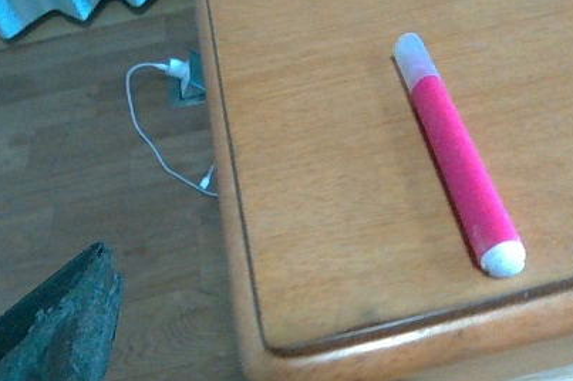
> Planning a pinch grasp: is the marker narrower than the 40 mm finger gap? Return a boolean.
True
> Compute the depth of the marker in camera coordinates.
220 mm from the camera.
